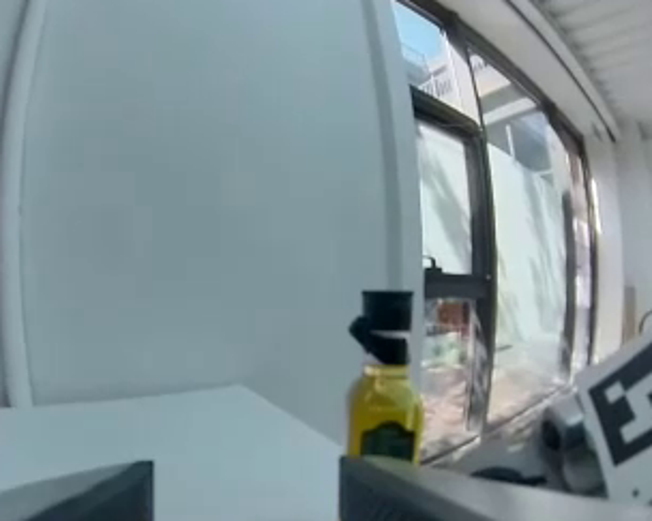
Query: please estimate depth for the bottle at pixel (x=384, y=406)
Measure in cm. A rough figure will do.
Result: 19 cm
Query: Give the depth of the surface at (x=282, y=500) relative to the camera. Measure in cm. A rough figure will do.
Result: 26 cm
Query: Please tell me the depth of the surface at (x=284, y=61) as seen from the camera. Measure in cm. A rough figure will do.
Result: 75 cm
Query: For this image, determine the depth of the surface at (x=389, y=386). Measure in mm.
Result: 194 mm
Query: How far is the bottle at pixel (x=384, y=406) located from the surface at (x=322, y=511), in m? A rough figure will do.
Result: 0.16 m
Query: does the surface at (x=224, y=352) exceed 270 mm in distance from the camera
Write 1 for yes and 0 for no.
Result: 1
